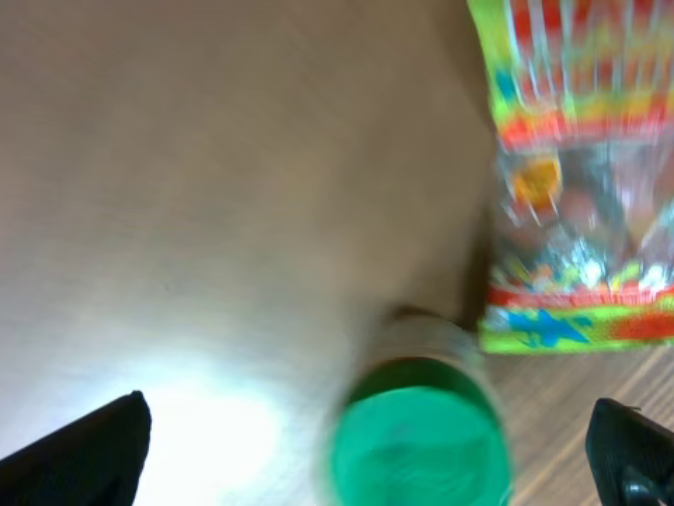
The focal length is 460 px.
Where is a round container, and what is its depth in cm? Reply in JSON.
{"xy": [420, 451], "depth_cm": 15.2}
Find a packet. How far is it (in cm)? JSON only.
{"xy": [650, 92], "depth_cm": 18.3}
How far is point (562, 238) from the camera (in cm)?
19.7
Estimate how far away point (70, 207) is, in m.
0.26
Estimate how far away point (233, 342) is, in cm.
25.5
